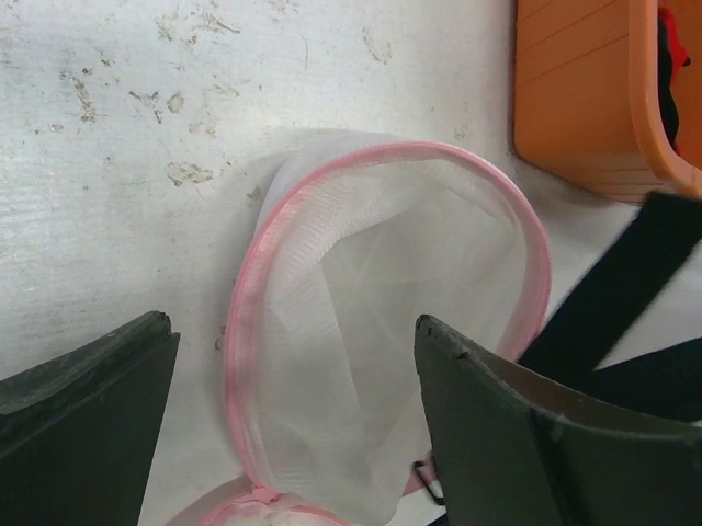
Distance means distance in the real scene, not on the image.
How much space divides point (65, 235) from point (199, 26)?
11.5 cm

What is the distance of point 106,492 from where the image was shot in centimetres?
9.6

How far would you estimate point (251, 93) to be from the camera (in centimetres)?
23.4

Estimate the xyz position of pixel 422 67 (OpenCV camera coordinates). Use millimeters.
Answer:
(47, -129, 319)

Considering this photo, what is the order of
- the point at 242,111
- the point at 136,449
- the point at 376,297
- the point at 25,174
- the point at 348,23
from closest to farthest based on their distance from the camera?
1. the point at 136,449
2. the point at 25,174
3. the point at 242,111
4. the point at 376,297
5. the point at 348,23

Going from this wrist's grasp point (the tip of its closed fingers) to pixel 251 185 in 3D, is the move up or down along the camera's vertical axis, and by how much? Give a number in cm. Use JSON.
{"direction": "up", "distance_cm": 5.7}

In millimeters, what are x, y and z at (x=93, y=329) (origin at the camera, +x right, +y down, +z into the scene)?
(-104, 27, 182)

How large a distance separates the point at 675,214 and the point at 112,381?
15.6 centimetres

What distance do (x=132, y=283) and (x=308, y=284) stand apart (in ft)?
0.25

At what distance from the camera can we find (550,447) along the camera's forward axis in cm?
6.7

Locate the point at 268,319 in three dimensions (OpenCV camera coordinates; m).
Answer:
(-0.032, 0.021, 0.178)

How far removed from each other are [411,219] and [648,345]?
118 mm

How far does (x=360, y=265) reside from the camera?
0.25 metres

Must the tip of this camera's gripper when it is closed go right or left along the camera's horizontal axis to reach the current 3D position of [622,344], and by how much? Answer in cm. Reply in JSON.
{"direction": "right", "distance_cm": 8.7}

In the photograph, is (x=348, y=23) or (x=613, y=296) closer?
(x=613, y=296)

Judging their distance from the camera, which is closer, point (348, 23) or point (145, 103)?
point (145, 103)

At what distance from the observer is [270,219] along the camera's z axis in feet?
0.59

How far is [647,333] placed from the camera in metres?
0.12

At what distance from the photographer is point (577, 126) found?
32.5 centimetres

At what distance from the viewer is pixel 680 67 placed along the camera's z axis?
499 mm

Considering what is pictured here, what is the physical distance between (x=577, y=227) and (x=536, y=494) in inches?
16.73

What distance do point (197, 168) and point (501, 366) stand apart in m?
0.17

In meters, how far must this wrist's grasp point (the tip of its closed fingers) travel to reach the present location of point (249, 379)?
0.05

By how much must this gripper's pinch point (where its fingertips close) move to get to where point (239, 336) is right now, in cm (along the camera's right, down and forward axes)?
(-2.4, 1.0, 3.0)

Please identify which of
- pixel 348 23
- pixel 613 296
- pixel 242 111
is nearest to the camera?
pixel 613 296

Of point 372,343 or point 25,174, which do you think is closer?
point 25,174

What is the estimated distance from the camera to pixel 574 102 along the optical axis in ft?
1.07
